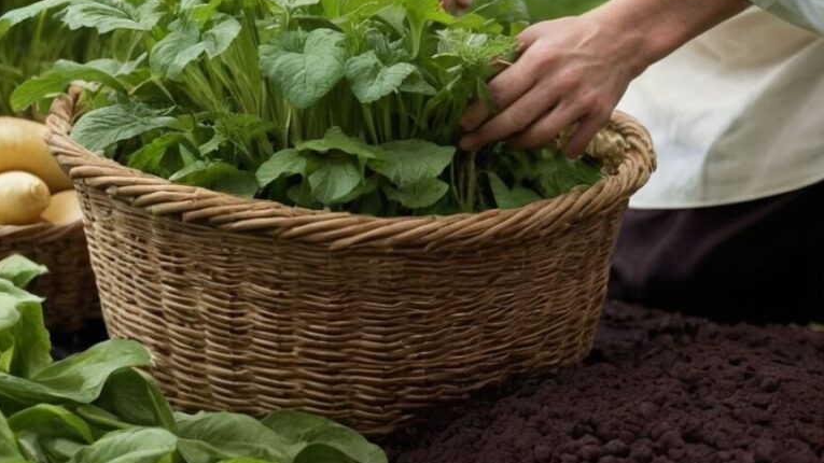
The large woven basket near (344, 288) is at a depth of 1.6 m.
